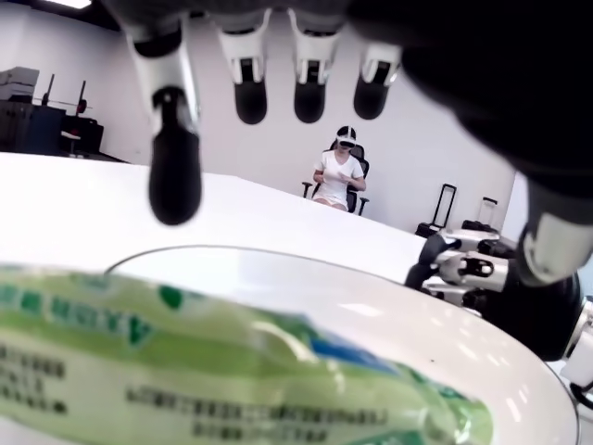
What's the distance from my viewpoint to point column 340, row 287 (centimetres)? approximately 19.5 centimetres
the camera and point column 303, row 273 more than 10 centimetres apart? yes
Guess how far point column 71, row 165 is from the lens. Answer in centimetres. approximately 55.0 centimetres
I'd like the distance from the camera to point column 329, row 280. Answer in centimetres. approximately 19.6 centimetres
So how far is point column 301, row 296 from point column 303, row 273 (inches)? approximately 0.5 inches
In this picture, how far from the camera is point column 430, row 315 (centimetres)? approximately 17.7 centimetres
